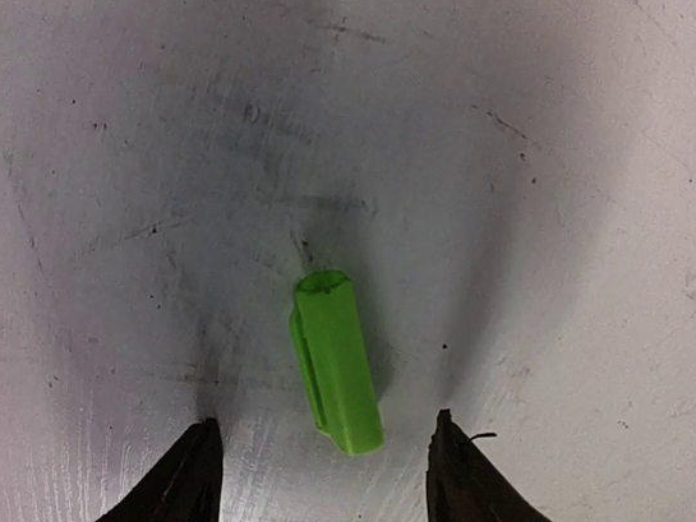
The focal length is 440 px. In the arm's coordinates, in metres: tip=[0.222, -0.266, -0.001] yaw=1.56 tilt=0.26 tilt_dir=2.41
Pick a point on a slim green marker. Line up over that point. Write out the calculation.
Slim green marker: pixel (330, 345)
Where the gripper would land: (330, 441)
Error right in the image ≈ 0.000 m
Error up in the image ≈ 0.029 m
Image right, in the arm's axes = (cos(yaw), sin(yaw)) = (cos(1.56), sin(1.56)) = (0.011, 1.000)
Image up, in the arm's axes = (-sin(yaw), cos(yaw)) = (-1.000, 0.011)
Move = error right × image right + error up × image up = 0.000 × (0.011, 1.000) + 0.029 × (-1.000, 0.011) = (-0.029, 0.000) m
New position = tip + move = (0.222, -0.266) + (-0.029, 0.000) = (0.193, -0.266) m
Length of the move = √((-0.029)² + 0.000²) = 0.029 m
Already lined up (within 0.02 m)? 0.029 ≥ 0.02, so no
